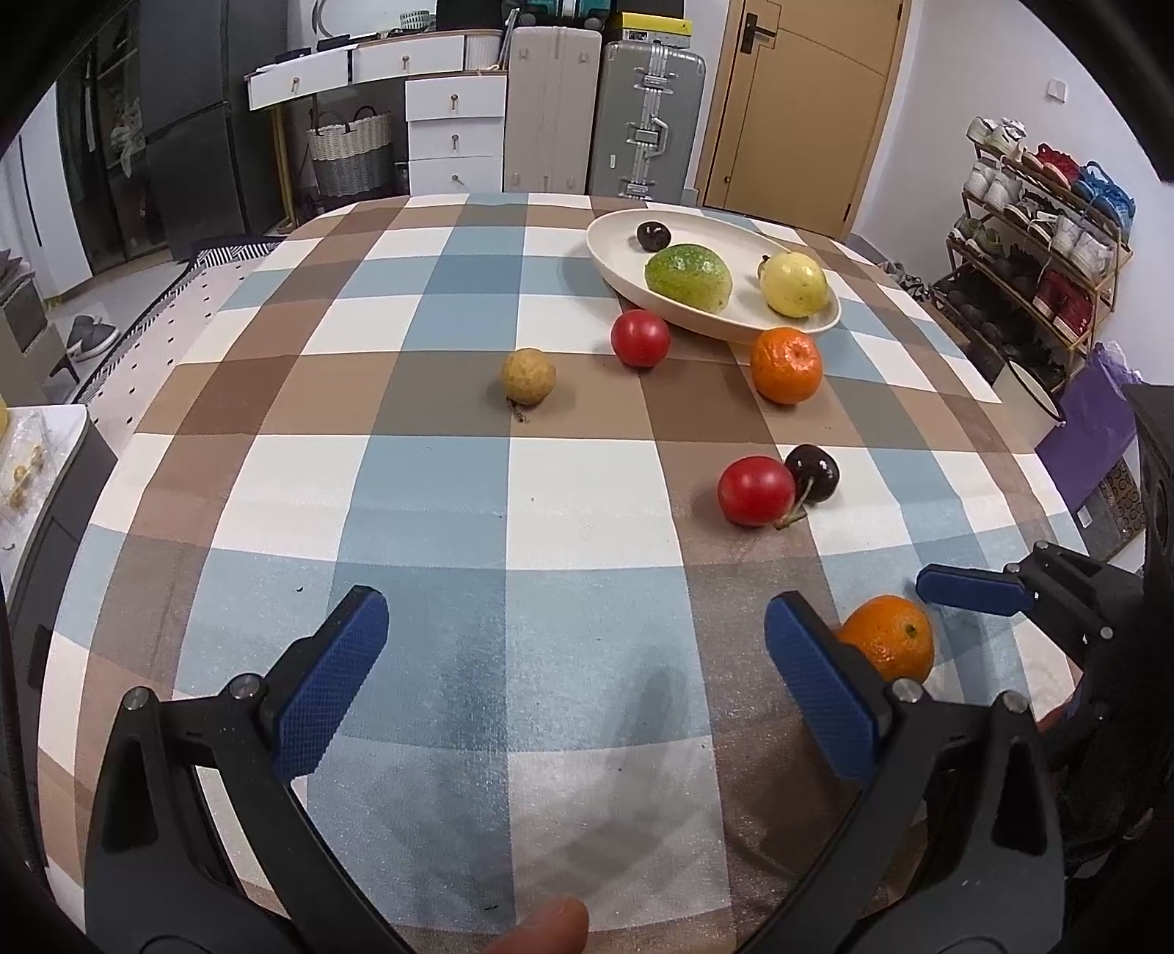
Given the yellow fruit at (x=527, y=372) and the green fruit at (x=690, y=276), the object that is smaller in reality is the yellow fruit.
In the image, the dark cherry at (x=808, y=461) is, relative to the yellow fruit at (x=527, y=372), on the right.
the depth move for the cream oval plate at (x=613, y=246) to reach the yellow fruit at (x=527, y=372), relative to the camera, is closer
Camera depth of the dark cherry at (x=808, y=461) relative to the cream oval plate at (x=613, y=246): closer.
